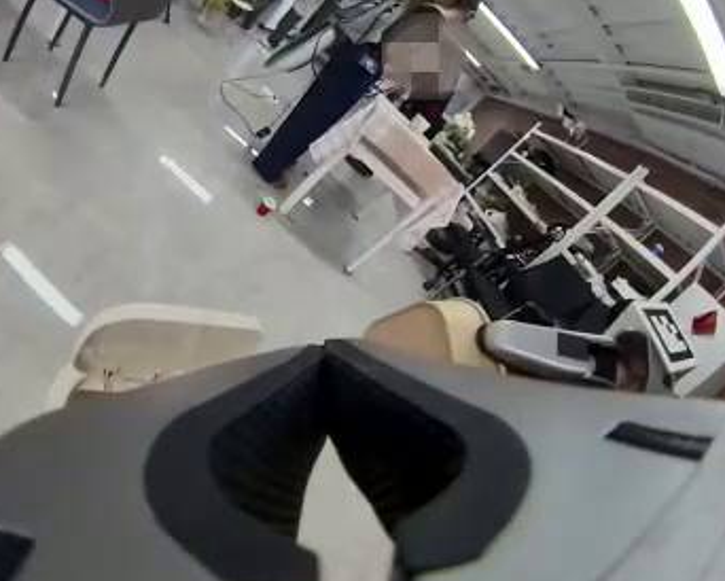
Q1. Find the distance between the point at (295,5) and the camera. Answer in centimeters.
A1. 322.0

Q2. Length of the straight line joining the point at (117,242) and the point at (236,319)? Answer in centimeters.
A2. 80.2

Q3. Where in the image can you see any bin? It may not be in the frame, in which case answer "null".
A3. (157,348)

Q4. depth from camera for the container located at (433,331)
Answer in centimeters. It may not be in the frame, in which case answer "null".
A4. 23.9

